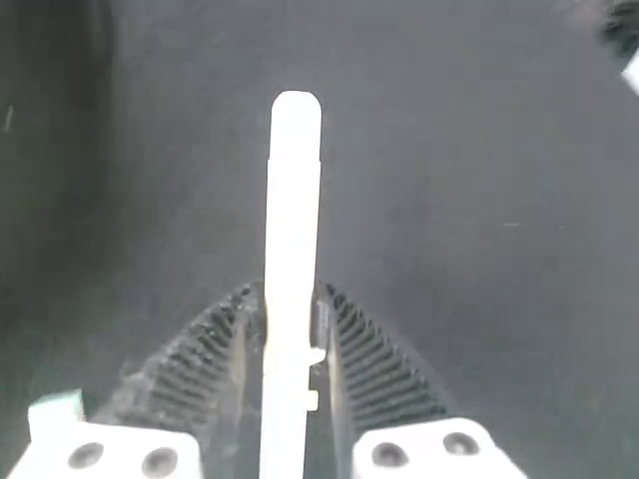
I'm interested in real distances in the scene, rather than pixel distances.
Input: Distance between point <540, 180> and point <124, 288> please
No need to be exact.
Output: 9 in
Input: What's the z-distance of point <540, 180> from the camera? No need to be exact.
Output: 10 in
Input: how far away is point <227, 267> from the camera in this shot
No need to be exact.
Output: 9 in
Input: For this image, is point <156, 278> less than 5.9 in away from the camera? Reply YES or NO.
Output: NO
